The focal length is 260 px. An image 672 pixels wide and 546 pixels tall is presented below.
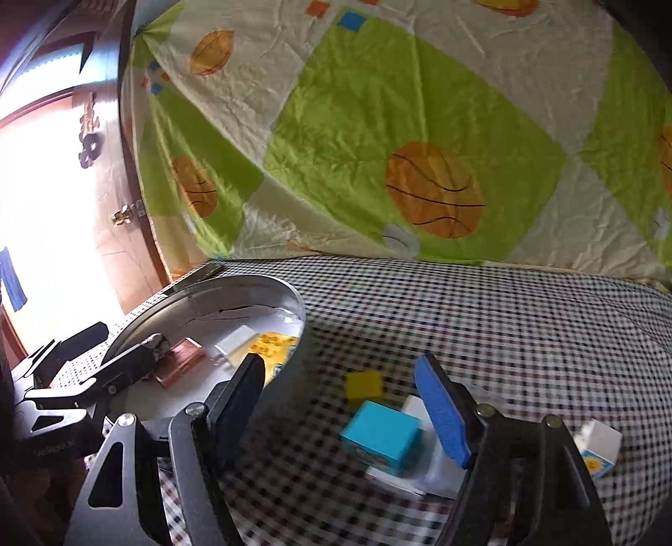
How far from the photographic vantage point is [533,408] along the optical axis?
16.4 cm

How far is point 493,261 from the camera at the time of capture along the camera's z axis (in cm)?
38.5

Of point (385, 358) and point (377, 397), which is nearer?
point (377, 397)

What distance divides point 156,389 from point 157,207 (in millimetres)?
560

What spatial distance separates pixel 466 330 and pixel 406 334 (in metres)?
0.074

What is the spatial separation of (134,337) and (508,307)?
1.691 ft

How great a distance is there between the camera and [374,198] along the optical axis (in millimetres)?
399

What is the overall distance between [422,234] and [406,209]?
0.167ft

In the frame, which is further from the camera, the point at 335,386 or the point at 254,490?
the point at 335,386

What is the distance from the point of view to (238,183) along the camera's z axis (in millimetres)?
478

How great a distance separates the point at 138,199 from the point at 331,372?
77.5 centimetres

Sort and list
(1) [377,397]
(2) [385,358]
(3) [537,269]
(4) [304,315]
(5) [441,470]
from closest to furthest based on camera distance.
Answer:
1. (5) [441,470]
2. (1) [377,397]
3. (4) [304,315]
4. (2) [385,358]
5. (3) [537,269]

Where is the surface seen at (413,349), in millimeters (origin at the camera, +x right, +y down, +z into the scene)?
(80, 65, 266)

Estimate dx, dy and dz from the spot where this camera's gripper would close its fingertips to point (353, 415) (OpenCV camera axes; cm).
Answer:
(1.1, 7.3, 7.6)

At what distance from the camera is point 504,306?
11.71 inches

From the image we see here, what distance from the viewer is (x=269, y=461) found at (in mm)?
170

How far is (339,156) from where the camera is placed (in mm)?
373

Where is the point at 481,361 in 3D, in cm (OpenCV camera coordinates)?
(14.8, 7.5, 23.1)

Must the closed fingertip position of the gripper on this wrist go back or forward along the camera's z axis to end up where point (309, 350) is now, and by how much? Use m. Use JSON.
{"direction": "forward", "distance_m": 0.098}

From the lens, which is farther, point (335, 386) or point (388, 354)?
point (388, 354)

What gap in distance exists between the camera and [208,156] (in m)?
0.459

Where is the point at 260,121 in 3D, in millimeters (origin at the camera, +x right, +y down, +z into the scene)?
(-142, -302, 376)

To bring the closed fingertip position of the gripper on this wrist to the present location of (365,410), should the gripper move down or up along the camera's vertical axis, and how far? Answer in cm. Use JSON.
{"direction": "down", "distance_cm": 4.0}

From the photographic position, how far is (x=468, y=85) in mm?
242

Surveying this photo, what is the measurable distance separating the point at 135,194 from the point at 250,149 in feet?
1.552

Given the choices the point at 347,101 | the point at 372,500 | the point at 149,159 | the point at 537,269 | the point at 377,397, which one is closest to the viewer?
the point at 372,500

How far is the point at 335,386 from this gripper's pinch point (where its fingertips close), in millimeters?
123
